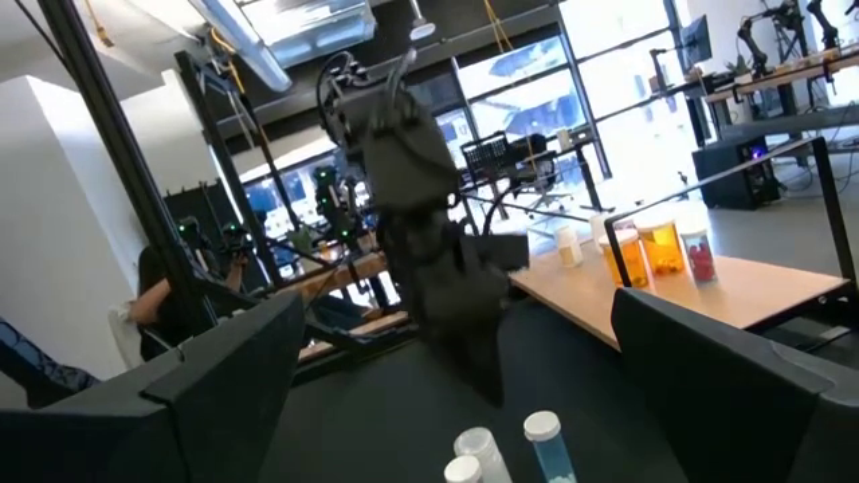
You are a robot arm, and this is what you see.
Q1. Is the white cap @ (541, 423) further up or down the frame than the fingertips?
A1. The white cap @ (541, 423) is further down in the frame.

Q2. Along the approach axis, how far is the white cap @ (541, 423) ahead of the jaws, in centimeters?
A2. Looking down the gripper's axis, the fingertips are behind the white cap @ (541, 423) by 16.3 cm.

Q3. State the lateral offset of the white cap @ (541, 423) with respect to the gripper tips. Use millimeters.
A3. The off-center distance of the white cap @ (541, 423) from the gripper centerline is 75 mm to the right.

